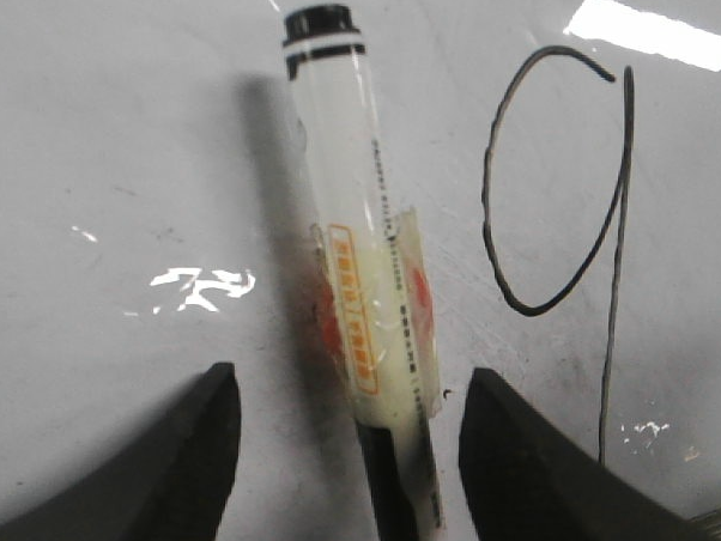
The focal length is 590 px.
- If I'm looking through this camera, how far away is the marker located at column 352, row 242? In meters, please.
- About 0.110 meters.
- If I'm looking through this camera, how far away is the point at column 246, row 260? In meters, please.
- About 0.127 meters.
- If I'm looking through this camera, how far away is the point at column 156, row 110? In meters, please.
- About 0.115 meters.
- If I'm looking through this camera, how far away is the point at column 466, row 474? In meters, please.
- About 0.112 meters.
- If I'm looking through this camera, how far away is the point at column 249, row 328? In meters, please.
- About 0.129 meters.
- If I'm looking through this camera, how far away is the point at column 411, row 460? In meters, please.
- About 0.122 meters.
